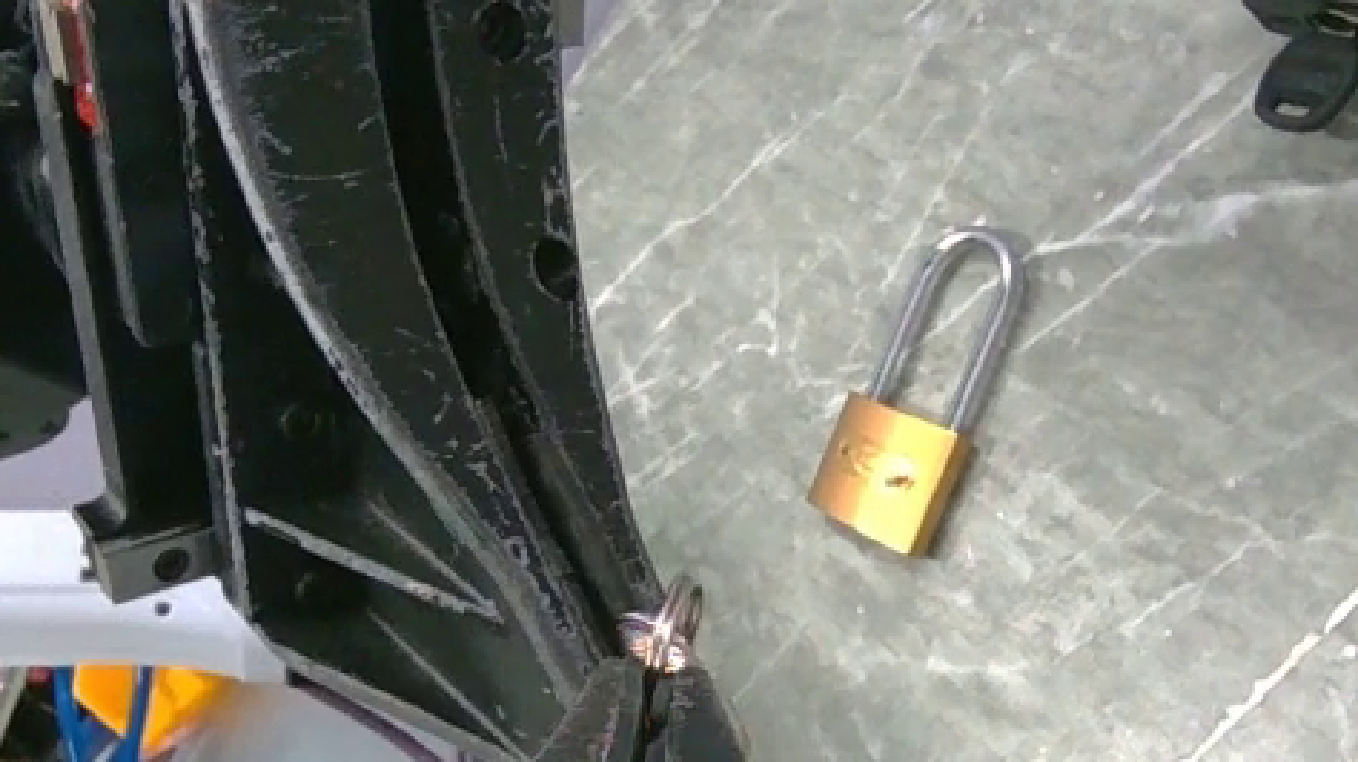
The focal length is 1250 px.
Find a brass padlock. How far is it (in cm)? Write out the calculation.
Pixel: (895, 459)
Edges: (860, 535), (999, 230)
Apparent size = √((999 − 860)² + (535 − 230)²) = 335 px
Actual size ≈ 11.7 cm
Distance = focal length × actual size / apparent size = 1250 × 11.7 / 335 = 43.7 cm
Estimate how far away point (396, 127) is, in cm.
17.1
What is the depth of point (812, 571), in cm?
48.2
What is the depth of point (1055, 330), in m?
0.42
